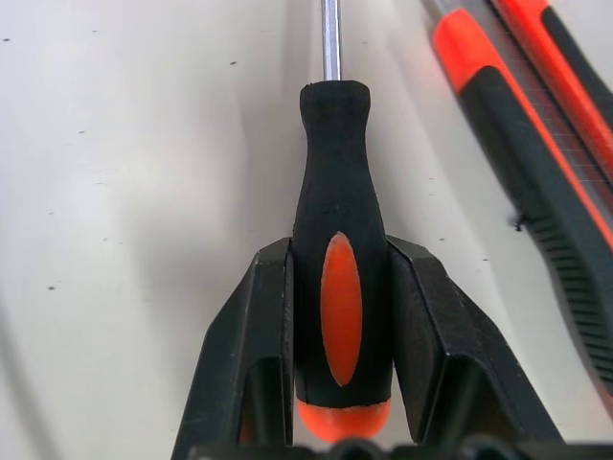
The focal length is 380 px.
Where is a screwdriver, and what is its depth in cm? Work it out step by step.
Location: (337, 277)
Opposite edges: (295, 221), (381, 219)
Size in pixels = √((381 - 295)² + (221 - 219)²) = 86 px
Physical size ≈ 1.9 cm
Distance = focal length · physical size / size in pixels = 380 · 1.9 / 86 = 8.4 cm
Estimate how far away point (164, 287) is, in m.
0.096
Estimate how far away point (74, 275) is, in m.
0.097
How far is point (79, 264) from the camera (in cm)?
9.7
